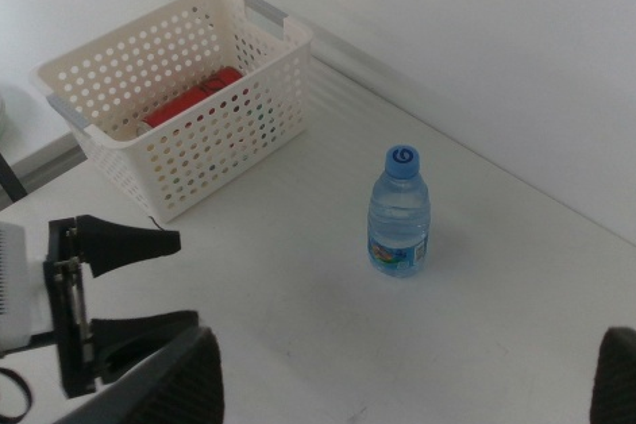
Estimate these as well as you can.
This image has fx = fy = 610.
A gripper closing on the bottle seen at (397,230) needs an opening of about 6cm.
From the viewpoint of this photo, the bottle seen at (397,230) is 60cm away.
